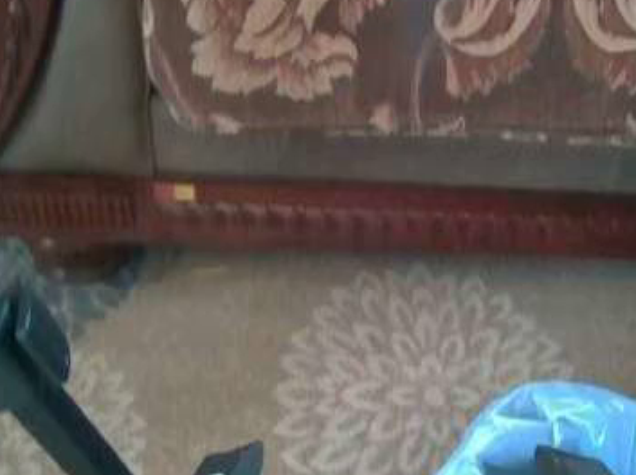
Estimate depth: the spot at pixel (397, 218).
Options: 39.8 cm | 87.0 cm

87.0 cm

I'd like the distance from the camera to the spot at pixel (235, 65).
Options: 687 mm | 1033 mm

687 mm

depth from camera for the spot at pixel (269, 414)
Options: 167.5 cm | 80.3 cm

80.3 cm

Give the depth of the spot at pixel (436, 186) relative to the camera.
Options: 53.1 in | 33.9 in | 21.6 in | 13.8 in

33.9 in

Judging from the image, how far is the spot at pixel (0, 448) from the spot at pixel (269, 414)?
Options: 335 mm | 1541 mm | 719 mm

335 mm

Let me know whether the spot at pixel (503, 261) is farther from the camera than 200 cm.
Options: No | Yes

No

